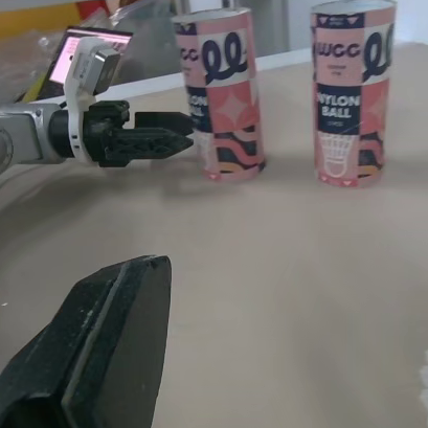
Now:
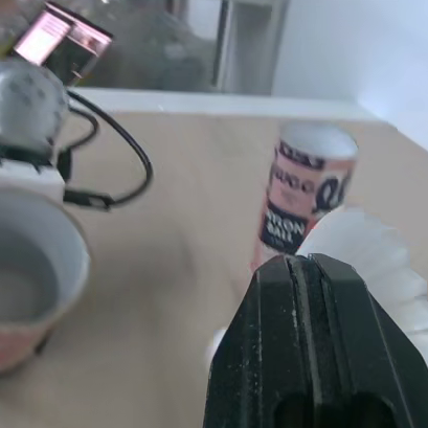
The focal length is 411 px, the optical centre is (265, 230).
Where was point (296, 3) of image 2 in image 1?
out of view
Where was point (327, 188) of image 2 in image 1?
[372, 48]
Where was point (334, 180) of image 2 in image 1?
[378, 36]
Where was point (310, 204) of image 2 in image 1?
[359, 69]
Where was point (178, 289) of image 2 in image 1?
[252, 199]
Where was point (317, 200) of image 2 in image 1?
[366, 62]
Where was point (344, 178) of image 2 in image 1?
[388, 33]
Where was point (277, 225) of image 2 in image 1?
[332, 105]
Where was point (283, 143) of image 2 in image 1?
[318, 15]
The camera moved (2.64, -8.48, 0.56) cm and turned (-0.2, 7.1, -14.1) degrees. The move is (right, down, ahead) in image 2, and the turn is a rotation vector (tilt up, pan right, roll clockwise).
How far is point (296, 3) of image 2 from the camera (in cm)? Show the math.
Same point in image 1: out of view, so can't triangulate
Depth ≈ 103.3 cm
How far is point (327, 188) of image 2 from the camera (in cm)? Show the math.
Same point in image 1: (372, 48)
Lens distortion: small
Corrected for the turn = (372, 48) rotated by (0.2, -7.1, 14.1) degrees = (359, 76)
Shift in y = 76 - 188 = -112 px
Pixels from centre = 76 - 230 = -154 px
Depth = (focal length × move down - pixels from centre × move ahead) / shift = (411 × (-8.48) - (-154) × 0.56) / (-112) = (-3485.28 - (-86.24)) / (-112) = -3399.04 / (-112) = 30.3 cm
